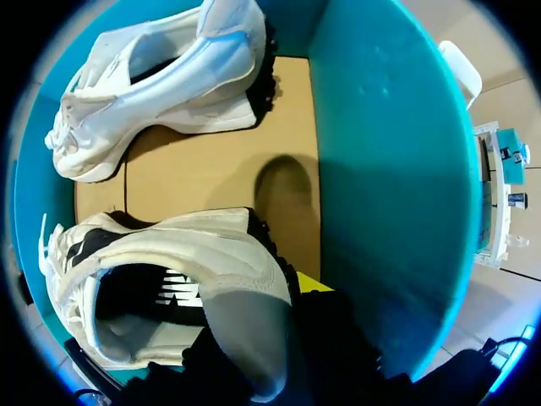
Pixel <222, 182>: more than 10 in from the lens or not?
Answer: nope
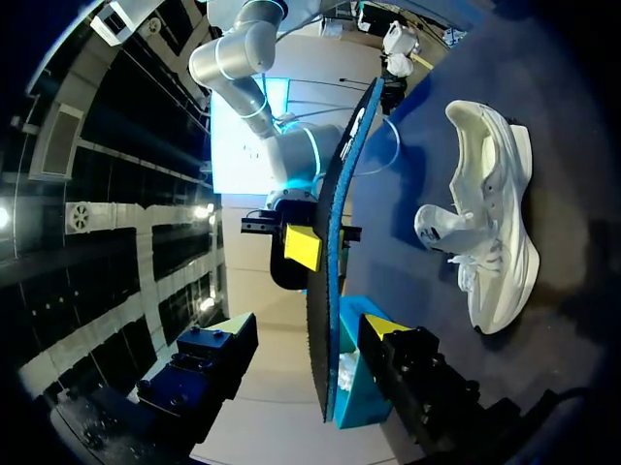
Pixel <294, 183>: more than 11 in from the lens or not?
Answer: yep
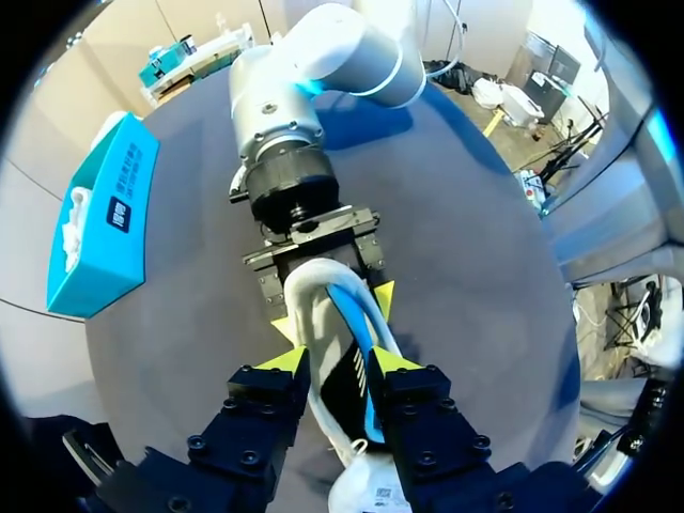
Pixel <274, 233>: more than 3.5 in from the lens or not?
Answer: yep
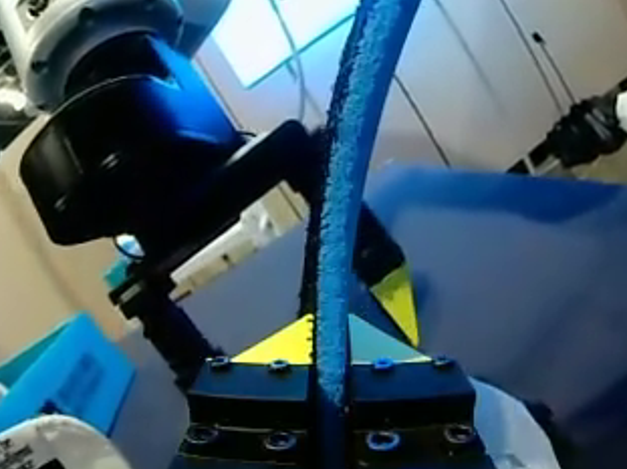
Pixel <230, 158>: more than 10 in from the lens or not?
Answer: nope
